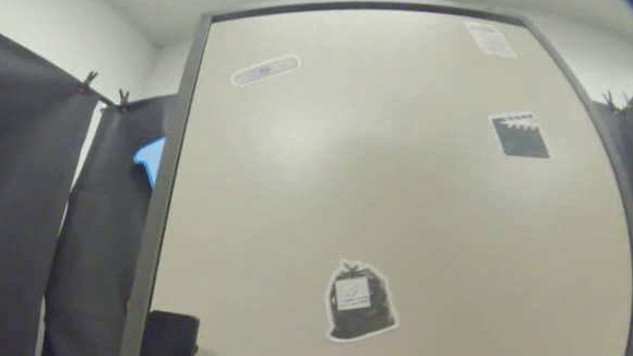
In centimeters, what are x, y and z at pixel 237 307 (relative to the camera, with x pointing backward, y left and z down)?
(-19.3, 4.5, 8.8)

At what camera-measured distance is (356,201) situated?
0.229 metres

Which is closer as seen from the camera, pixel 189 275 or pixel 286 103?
pixel 189 275

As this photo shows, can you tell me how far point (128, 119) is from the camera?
108.4 centimetres

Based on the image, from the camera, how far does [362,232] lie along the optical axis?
0.713 feet

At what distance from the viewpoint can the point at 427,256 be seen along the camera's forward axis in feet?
0.682

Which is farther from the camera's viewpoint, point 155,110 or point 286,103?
point 155,110

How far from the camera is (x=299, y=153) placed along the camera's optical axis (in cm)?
25.0

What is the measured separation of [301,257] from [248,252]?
3.4 cm

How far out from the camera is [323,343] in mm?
181

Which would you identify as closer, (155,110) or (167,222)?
(167,222)

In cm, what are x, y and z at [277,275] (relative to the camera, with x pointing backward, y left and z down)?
(-20.4, 2.2, 6.7)

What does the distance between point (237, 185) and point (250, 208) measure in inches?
0.89

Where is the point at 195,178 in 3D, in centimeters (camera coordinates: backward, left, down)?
(-24.3, 8.6, -0.1)

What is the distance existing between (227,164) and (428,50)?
0.231 meters

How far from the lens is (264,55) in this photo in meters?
0.316

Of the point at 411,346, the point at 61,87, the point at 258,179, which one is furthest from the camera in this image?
the point at 61,87

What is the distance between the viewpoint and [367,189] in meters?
0.233

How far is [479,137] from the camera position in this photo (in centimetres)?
25.4

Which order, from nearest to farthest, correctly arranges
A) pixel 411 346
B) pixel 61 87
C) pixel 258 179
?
pixel 411 346
pixel 258 179
pixel 61 87

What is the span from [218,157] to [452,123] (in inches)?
7.25

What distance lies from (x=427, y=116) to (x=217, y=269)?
20.2 cm

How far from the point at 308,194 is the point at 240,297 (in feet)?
0.284
